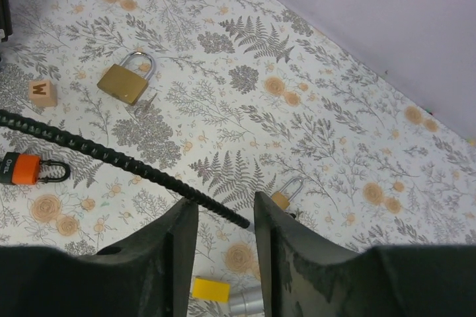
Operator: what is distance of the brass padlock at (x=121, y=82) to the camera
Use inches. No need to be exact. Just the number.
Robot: 19
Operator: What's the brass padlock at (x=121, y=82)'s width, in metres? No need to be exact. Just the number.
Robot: 0.07
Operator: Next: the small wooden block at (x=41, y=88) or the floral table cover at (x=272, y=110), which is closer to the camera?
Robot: small wooden block
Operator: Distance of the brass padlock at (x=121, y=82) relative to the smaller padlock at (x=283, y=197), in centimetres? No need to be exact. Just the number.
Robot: 32
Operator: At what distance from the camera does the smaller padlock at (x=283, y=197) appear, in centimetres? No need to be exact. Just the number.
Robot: 46
